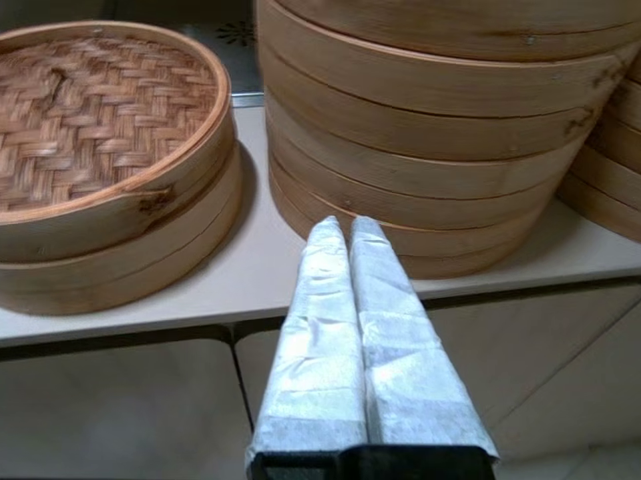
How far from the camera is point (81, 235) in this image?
0.273 meters

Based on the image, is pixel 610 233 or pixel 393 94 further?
pixel 610 233

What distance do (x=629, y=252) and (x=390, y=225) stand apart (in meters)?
0.228

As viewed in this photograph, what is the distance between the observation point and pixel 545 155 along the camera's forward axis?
0.919ft

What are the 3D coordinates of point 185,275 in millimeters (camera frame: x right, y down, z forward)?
(-110, 29, 347)

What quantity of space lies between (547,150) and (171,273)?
28.0 cm

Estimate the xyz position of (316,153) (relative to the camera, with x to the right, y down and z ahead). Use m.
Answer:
(-0.004, -0.060, 0.301)

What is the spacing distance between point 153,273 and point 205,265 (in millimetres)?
45

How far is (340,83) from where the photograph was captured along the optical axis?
24.9 cm

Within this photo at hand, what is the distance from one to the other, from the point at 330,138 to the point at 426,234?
10.2 centimetres

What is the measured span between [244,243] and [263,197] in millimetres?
57

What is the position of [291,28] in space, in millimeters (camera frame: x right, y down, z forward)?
(-17, -123, 249)

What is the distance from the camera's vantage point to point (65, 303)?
306mm

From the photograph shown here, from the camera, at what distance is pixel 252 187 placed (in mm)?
412

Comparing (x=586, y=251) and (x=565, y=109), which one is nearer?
(x=565, y=109)

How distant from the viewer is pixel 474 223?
12.39 inches

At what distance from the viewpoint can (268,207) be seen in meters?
0.397

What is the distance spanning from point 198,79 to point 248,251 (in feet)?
0.503

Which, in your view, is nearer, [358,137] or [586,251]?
[358,137]

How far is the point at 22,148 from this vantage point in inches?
12.24

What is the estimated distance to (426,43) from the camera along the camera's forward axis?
0.219 m
